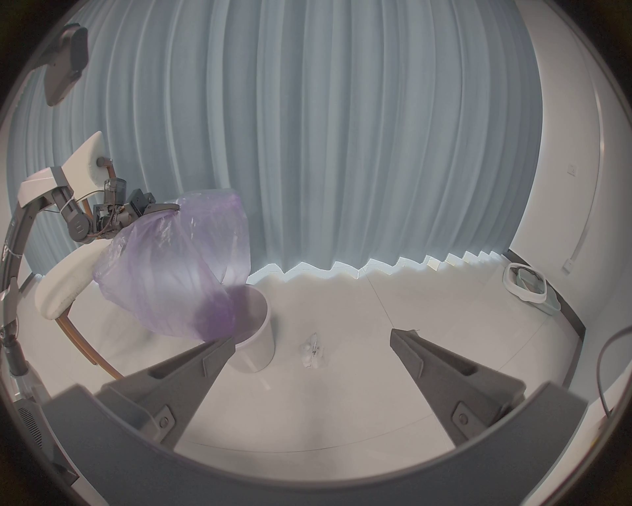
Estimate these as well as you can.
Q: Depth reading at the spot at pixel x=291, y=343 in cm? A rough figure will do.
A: 59
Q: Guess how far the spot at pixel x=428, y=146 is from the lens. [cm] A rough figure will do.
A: 60
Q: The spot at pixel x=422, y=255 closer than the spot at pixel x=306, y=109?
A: No
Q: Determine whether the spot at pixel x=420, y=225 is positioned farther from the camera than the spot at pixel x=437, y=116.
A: Yes
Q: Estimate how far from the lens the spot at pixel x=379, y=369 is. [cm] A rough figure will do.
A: 50
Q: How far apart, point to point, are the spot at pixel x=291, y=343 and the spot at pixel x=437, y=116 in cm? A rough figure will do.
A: 113
